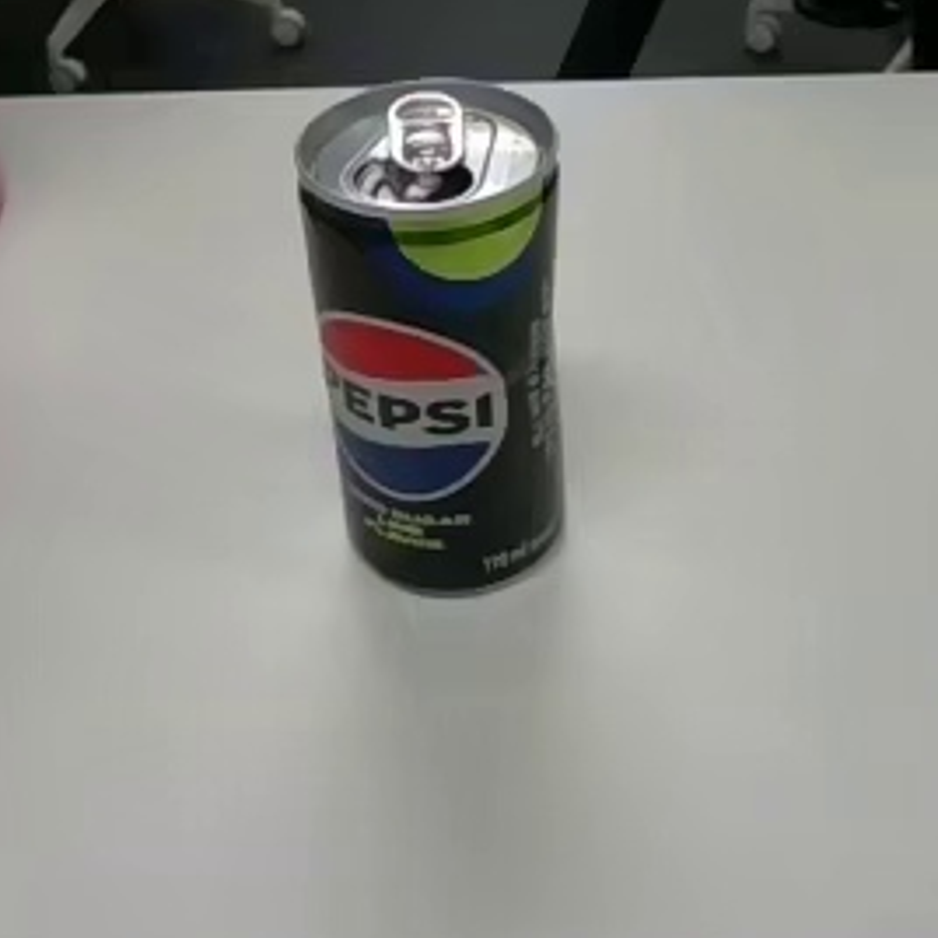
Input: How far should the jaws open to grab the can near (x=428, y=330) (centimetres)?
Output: Approx. 4.8 centimetres
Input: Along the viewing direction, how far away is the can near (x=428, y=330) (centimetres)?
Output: Approx. 26.6 centimetres
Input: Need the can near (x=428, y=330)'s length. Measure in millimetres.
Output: Approx. 113 millimetres
